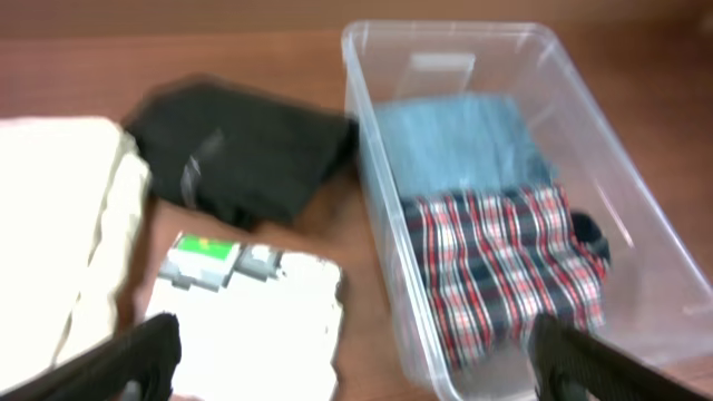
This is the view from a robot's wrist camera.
(1) Going 24 cm along the direction the fingers point: short of the white pack seen at [251, 323] still?
[A] No
[B] Yes
Solution: [A] No
(2) Going 70 cm along the direction the fingers point: short of the green label seen at [206, 247] still?
[A] Yes
[B] No
Solution: [B] No
(3) In which lateral direction, left or right, does the green label seen at [206, 247] sit relative to the gripper?
[A] right
[B] left
Solution: [B] left
